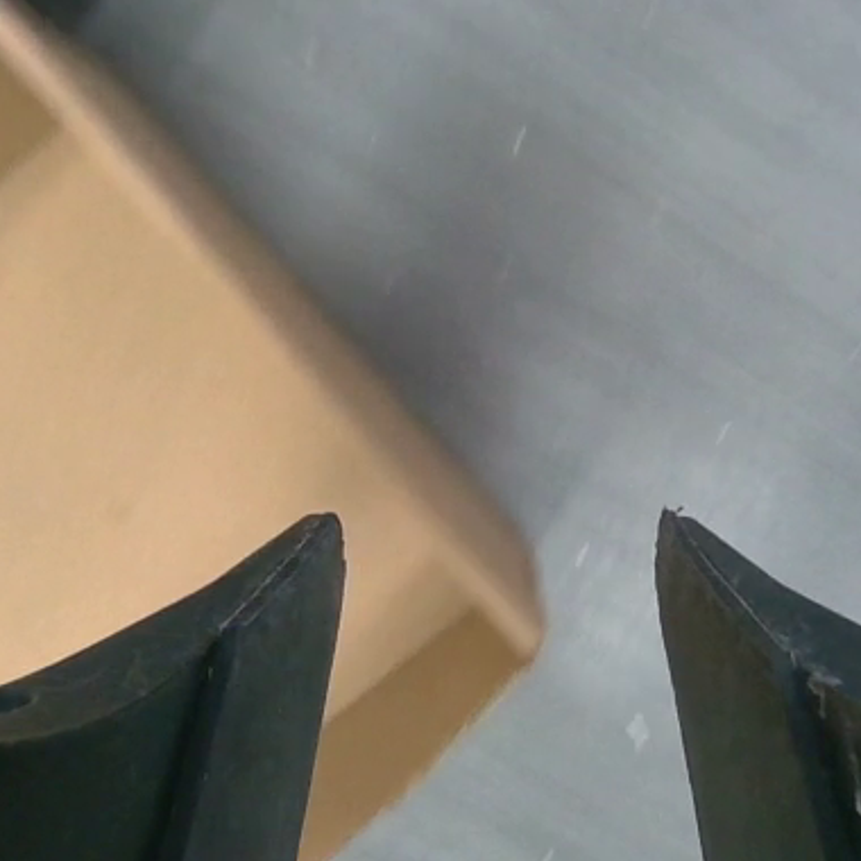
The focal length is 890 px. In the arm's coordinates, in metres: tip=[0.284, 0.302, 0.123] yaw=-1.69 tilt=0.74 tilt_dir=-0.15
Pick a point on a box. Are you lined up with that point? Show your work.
Box: pixel (71, 390)
Going straight down, the gripper lands at: (484, 431)
Error right in the image ≈ -0.118 m
Error up in the image ≈ 0.012 m
Image right, in the arm's axes = (cos(yaw), sin(yaw)) = (cos(-1.69), sin(-1.69)) = (-0.119, -0.993)
Image up, in the arm's axes = (-sin(yaw), cos(yaw)) = (0.993, -0.119)
Move = error right × image right + error up × image up = -0.118 × (-0.119, -0.993) + 0.012 × (0.993, -0.119) = (0.026, 0.116) m
Target = tip + move = (0.284, 0.302) + (0.026, 0.116) = (0.310, 0.418) m
Length of the move = √(0.026² + 0.116²) = 0.119 m
Lined up (within 0.02 m)? 0.119 ≥ 0.02, so no
